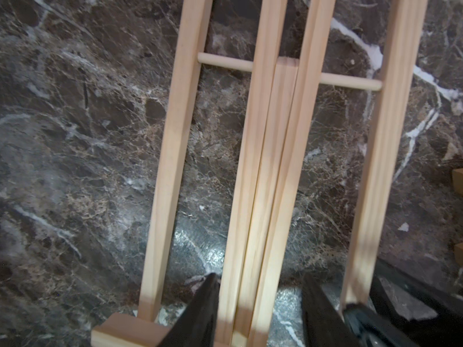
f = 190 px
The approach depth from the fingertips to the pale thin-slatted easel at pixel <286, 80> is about 74 millimetres.
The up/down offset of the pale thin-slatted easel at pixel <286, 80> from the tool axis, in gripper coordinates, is 81 millimetres up.
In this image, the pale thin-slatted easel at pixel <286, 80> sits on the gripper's right.
